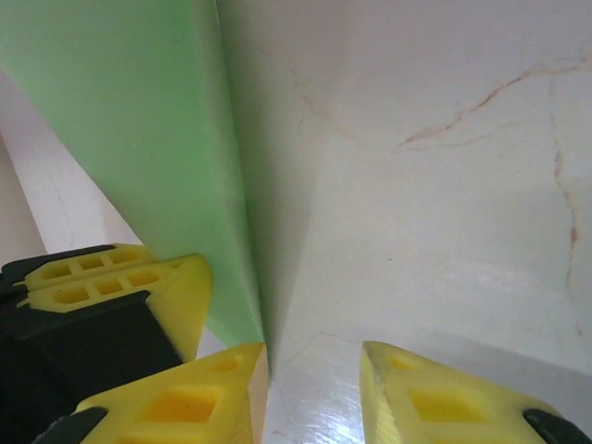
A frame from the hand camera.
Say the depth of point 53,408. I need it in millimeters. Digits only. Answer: 133
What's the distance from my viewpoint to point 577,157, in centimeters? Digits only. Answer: 8.2
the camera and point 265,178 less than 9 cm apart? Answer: No
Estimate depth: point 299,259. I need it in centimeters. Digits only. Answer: 16.3
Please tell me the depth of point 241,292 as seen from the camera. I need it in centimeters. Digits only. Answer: 18.7
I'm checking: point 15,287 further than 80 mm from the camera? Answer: Yes
